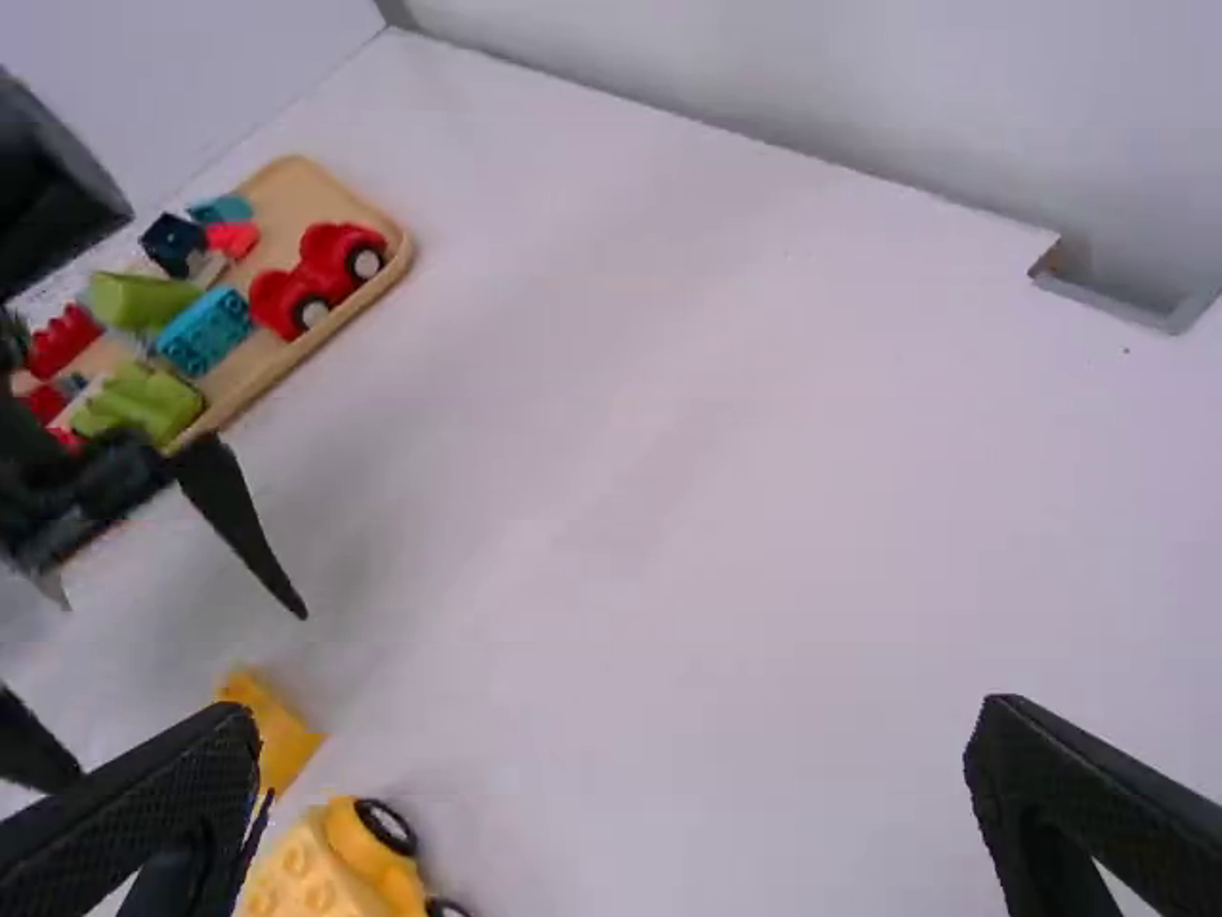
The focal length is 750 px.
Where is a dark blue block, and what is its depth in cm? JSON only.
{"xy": [174, 241], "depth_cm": 54.1}
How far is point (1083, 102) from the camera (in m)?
0.310
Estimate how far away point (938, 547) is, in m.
0.272
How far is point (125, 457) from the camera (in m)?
0.257
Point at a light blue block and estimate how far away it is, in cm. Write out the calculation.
Location: (203, 331)
Edge pixels: (171, 362), (244, 299)
Apparent span = sqrt((244 - 171)^2 + (362 - 299)^2) = 96 px
Actual span: about 6.3 cm
Depth = focal length * actual span / apparent span = 750 * 6.3 / 96 = 49.2 cm
